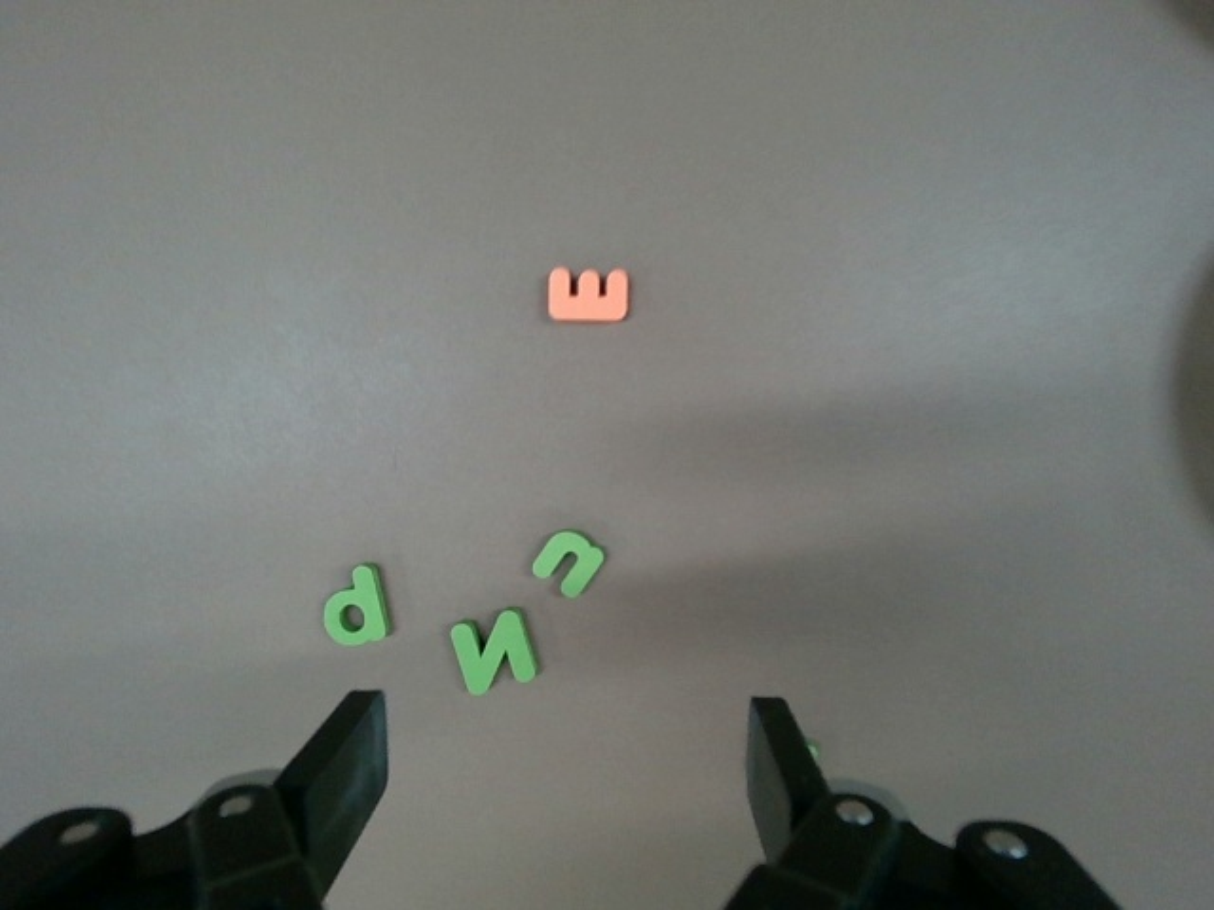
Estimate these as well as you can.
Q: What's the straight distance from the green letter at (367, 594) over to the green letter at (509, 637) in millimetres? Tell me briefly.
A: Looks like 62 mm.
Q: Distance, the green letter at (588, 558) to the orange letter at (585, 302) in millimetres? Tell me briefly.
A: Somewhere around 105 mm.
